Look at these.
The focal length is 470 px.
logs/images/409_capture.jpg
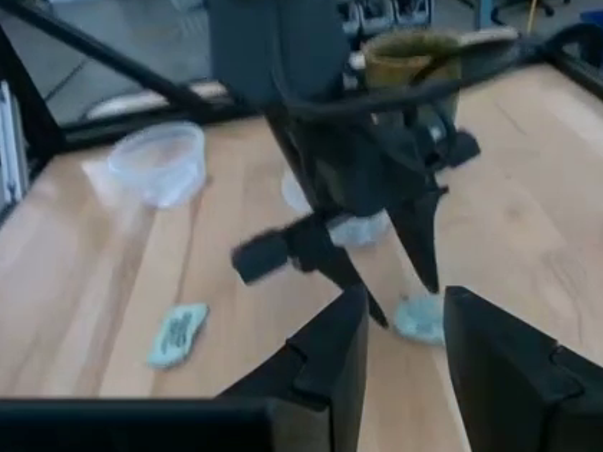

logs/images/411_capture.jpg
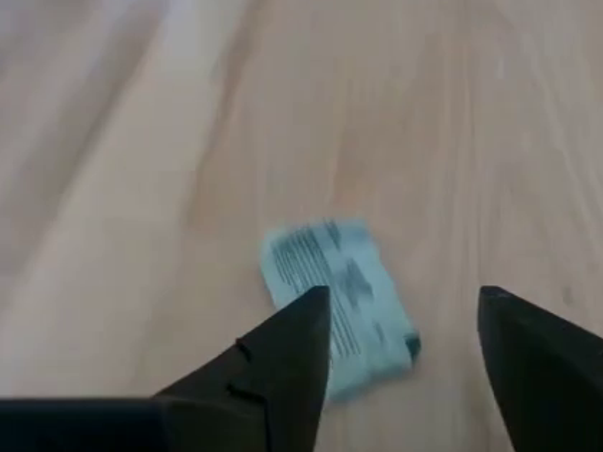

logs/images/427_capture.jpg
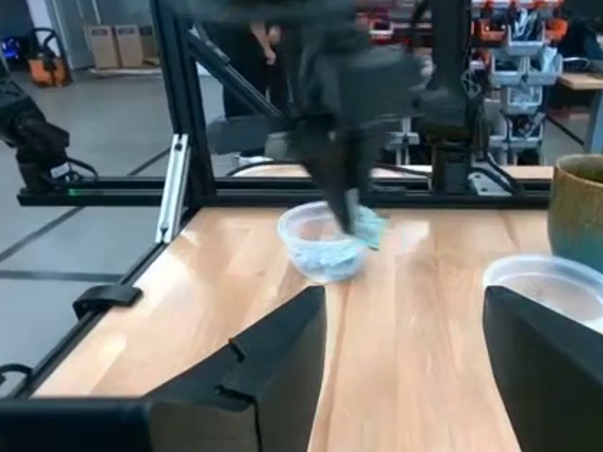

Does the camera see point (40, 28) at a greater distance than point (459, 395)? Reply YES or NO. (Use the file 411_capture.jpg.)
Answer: YES
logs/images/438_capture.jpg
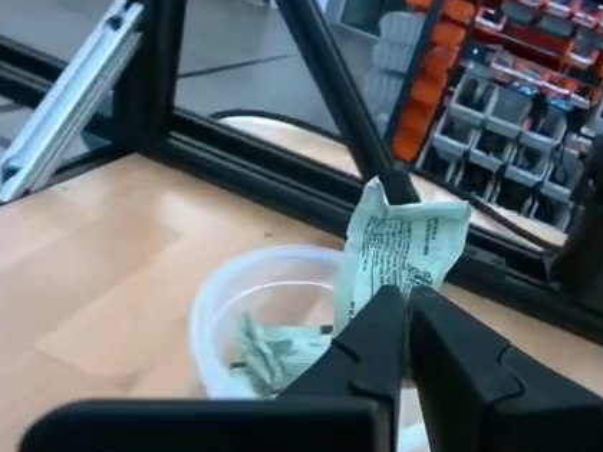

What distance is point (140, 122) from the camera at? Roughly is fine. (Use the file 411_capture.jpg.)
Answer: About 194 mm.
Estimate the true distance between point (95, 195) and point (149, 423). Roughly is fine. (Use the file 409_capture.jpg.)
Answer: Around 593 mm, point to point.
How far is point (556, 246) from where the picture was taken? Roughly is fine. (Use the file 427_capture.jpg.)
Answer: The camera is 442 mm from point (556, 246).
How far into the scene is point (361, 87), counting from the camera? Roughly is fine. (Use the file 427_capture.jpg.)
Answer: Somewhere near 273 mm.
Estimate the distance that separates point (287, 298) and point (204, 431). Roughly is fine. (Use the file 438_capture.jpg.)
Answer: They're about 178 mm apart.
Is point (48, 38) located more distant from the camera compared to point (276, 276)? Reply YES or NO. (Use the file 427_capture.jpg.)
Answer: YES
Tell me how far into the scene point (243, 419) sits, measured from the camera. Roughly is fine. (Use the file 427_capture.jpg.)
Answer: Depth: 55 mm.
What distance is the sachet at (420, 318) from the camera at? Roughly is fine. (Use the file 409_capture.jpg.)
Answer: Close to 331 mm.
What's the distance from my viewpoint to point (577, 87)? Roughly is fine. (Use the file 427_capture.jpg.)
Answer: Its depth is about 1887 mm.
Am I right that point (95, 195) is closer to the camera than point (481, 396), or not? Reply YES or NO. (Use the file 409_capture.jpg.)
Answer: NO
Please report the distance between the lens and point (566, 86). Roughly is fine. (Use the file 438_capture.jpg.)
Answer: Its depth is about 1646 mm.
